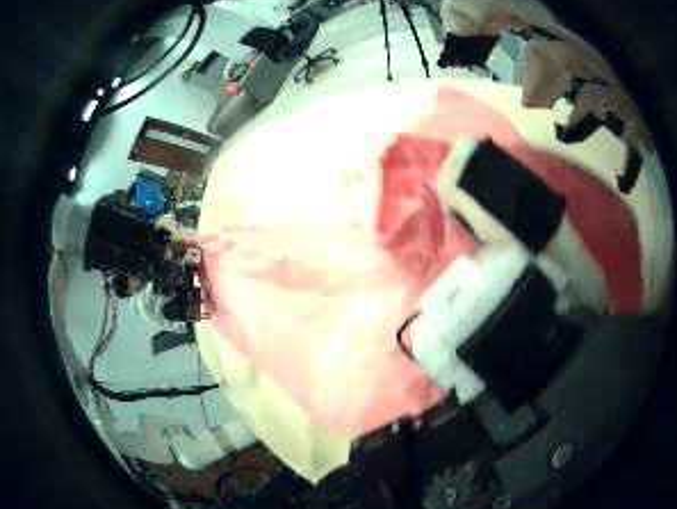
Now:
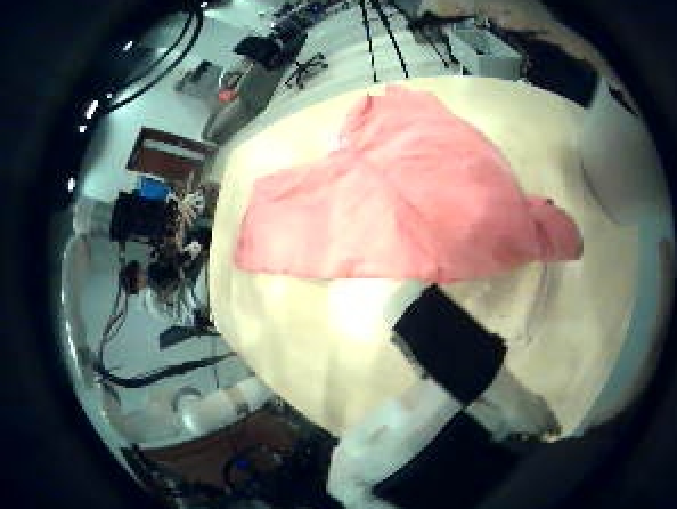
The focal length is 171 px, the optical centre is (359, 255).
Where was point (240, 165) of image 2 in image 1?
[217, 183]
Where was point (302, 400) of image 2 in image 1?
[287, 458]
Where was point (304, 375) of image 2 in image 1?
[288, 447]
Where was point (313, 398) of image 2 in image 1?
[298, 462]
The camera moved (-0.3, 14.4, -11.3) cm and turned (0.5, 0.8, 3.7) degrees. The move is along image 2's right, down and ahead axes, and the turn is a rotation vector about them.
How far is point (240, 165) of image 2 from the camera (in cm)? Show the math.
Match in image 1: (217, 183)
Lens distortion: too large to triangulate
Depth by eye ≈ 48.8 cm
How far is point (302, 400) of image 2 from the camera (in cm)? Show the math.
Match in image 1: (287, 458)
Lens distortion: too large to triangulate
Depth by eye ≈ 32.0 cm
